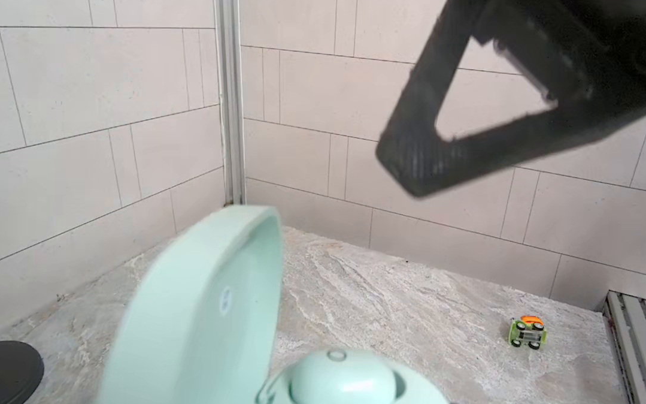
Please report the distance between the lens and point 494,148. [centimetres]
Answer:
Point 494,148 lies at roughly 9.6 centimetres from the camera.
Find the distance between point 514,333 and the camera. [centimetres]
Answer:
The depth of point 514,333 is 51.6 centimetres.
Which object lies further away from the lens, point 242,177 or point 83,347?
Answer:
Between point 83,347 and point 242,177, the one that lies farther from the camera is point 242,177.
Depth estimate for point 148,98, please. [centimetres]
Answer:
In camera coordinates, point 148,98 has a depth of 67.6 centimetres.
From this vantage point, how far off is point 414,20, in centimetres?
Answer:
Looking through the camera, point 414,20 is about 63.1 centimetres away.
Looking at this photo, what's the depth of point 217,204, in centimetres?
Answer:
Point 217,204 has a depth from the camera of 88.2 centimetres.
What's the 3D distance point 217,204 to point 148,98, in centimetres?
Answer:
In the real scene, point 217,204 and point 148,98 are separated by 26.8 centimetres, point to point.
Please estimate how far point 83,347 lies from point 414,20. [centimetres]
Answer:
In the real scene, point 83,347 and point 414,20 are separated by 62.4 centimetres, point to point.
